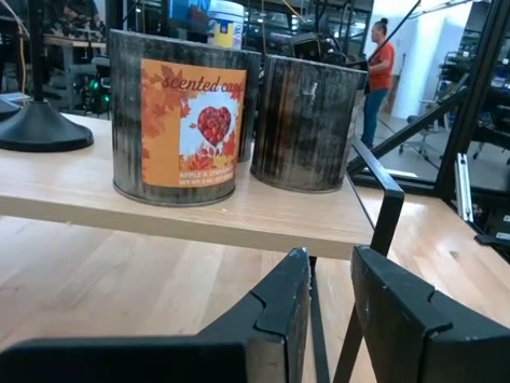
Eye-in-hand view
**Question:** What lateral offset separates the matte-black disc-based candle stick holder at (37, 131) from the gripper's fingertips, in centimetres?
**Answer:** left 19.5 cm

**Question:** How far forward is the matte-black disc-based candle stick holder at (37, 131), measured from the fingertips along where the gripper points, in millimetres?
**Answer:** approximately 151 mm

